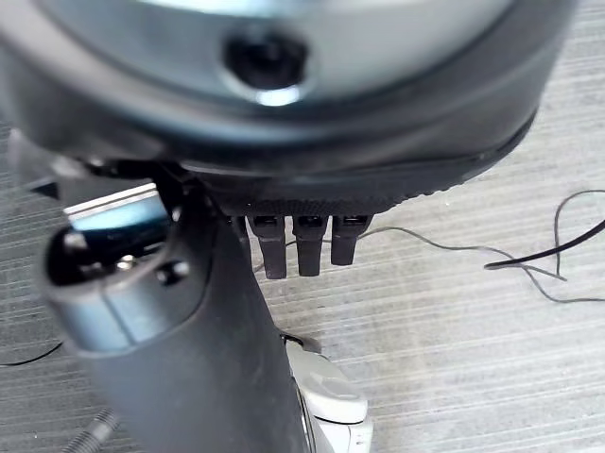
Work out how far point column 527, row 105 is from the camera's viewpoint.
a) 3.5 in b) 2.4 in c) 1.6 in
b

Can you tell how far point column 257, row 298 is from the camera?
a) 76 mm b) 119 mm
a

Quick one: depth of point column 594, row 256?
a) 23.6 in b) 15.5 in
a

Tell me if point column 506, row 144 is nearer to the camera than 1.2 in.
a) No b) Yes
a

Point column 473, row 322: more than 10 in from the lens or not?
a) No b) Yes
b

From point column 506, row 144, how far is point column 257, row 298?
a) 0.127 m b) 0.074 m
b

